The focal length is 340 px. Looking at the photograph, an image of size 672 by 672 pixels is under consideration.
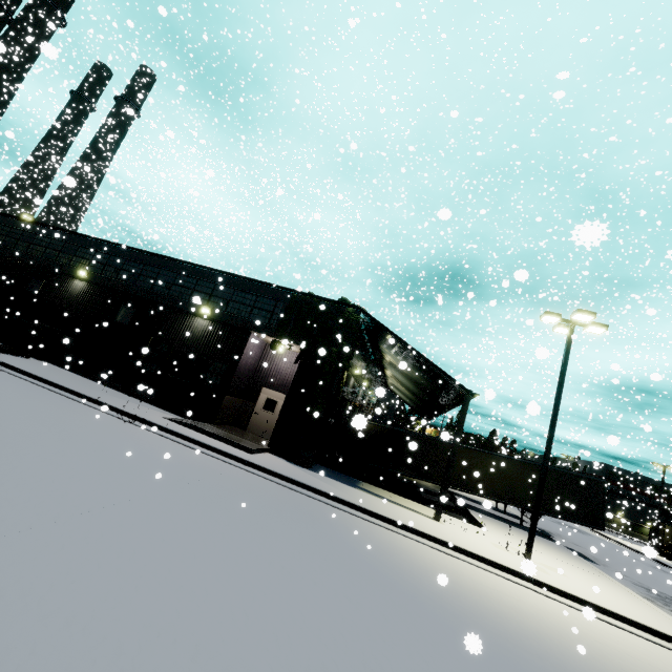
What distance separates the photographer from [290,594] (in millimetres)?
5312

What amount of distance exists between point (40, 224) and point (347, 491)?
2586 cm

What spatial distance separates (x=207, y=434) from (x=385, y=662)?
37.5ft

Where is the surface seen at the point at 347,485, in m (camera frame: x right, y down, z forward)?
(0.47, 6.36, 14.27)

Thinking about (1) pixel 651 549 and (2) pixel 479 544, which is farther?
(2) pixel 479 544

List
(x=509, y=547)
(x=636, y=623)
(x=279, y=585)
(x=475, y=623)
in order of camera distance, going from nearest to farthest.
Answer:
(x=279, y=585)
(x=475, y=623)
(x=636, y=623)
(x=509, y=547)

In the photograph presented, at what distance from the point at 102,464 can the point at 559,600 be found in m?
13.0

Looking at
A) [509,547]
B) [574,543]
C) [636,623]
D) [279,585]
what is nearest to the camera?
[279,585]

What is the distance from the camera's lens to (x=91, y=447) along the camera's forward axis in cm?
875

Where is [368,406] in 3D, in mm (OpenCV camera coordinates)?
(3077, 6809, 32281)

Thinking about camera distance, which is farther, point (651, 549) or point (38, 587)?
point (38, 587)

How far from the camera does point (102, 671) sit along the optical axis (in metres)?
3.08

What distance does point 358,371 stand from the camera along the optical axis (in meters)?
20.4

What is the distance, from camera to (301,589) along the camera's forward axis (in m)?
5.59

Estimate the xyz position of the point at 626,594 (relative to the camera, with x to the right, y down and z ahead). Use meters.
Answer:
(10.82, 9.65, 12.52)

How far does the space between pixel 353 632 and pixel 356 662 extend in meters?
0.60

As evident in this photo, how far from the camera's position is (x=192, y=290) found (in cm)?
1900

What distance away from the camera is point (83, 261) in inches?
829

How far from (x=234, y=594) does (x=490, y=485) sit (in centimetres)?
2005

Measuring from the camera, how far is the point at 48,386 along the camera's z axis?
13.8 m

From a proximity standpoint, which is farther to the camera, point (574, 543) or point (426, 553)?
point (574, 543)

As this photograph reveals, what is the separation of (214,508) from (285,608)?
132 inches

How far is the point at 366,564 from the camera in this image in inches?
297
